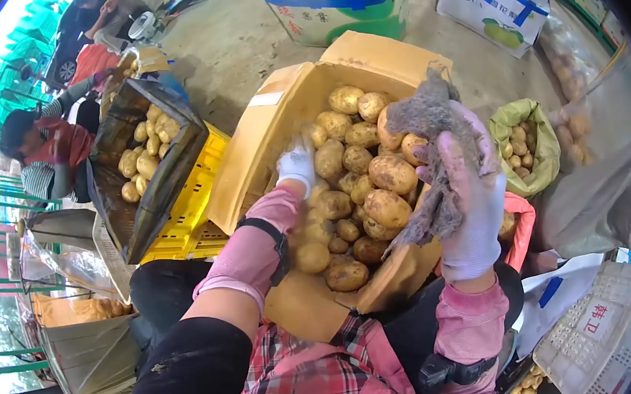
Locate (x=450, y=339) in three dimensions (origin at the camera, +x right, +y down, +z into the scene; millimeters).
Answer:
(156, 157, 202)

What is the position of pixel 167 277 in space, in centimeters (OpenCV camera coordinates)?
(-28.0, 15.0, 37.2)

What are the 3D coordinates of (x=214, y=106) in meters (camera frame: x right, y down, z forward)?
(-0.474, -0.438, 1.006)

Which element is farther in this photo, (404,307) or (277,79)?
(277,79)

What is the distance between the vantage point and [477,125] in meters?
0.175

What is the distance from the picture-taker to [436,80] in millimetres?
166

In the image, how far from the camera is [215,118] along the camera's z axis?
0.992 m

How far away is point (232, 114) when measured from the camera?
37.56 inches

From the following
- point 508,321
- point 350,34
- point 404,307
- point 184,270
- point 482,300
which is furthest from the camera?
point 350,34

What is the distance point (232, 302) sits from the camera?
22.6 centimetres

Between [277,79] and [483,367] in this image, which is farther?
[277,79]

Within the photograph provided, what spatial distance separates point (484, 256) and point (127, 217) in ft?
2.810

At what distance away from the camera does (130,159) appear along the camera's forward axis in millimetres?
677

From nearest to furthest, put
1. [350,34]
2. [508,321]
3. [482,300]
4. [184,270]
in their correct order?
[482,300]
[508,321]
[184,270]
[350,34]

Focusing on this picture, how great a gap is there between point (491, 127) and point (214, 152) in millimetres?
704

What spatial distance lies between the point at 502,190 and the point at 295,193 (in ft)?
1.174

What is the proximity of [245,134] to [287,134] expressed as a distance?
9.9 centimetres

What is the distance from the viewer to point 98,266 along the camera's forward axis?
79.5 cm

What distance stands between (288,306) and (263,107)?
1.426 ft

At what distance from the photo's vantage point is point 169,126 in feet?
2.188

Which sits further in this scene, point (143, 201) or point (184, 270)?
point (143, 201)

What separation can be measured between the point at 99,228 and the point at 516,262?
1.650 metres

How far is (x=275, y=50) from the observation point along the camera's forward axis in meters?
0.959
